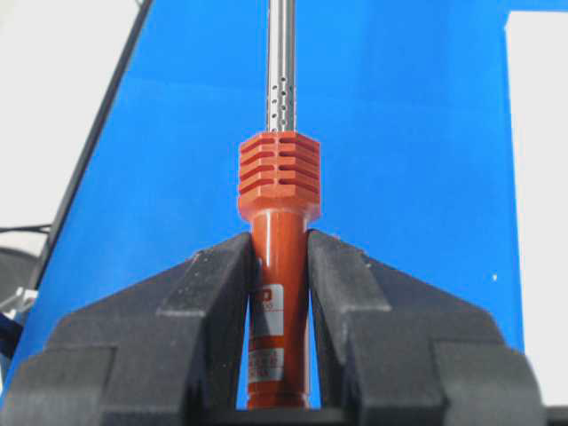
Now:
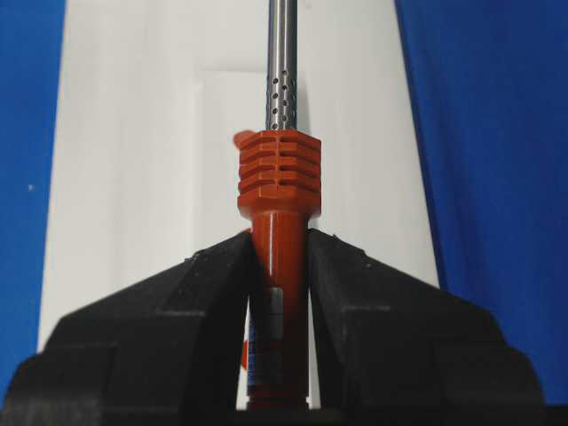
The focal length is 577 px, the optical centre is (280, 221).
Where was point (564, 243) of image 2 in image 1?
out of view
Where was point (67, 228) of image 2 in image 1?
[552, 280]
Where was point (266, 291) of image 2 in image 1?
moved
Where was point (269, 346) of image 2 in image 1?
moved
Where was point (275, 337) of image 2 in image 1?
moved
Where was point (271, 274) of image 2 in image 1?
moved
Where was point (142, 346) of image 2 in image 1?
on the gripper
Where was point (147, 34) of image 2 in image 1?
out of view
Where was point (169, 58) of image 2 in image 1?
out of view
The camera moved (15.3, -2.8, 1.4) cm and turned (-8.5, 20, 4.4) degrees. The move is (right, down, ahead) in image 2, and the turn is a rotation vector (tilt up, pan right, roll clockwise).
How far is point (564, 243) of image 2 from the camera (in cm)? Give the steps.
Same point in image 1: out of view, so can't triangulate
Depth by eye ~ 35.9 cm
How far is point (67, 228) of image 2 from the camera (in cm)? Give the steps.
Same point in image 1: (552, 280)
Lens distortion: small
With the camera's turn undone = (552, 280) rotated by (8.5, -20, -4.4) degrees = (333, 180)
Parallax in x = 333 - 67 = 266 px
Pixels from centre = 333 - 280 = 53 px
Depth = (focal length * move right - pixels from centre * move ahead) / parallax = (577 * 15.3 - 53 * 1.4) / 266 = (8828.1 - 74.2) / 266 = 8753.9 / 266 = 32.9 cm
